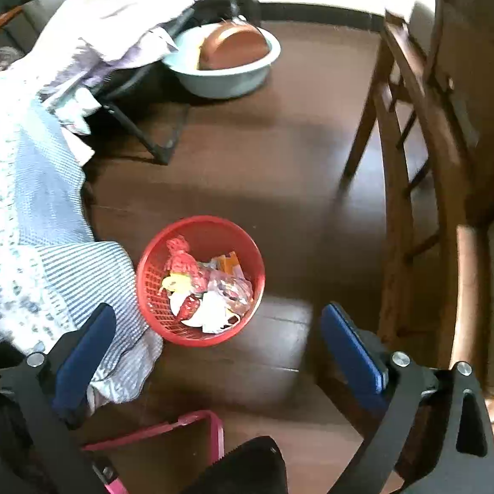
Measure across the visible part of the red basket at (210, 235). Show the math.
True size ≈ 20.7 cm
Opposite edges: (200, 215), (200, 346)
Size in the image = 346 - 215 = 131 px
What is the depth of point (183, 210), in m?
0.657
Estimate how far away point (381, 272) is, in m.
0.504
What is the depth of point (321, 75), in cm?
77.3
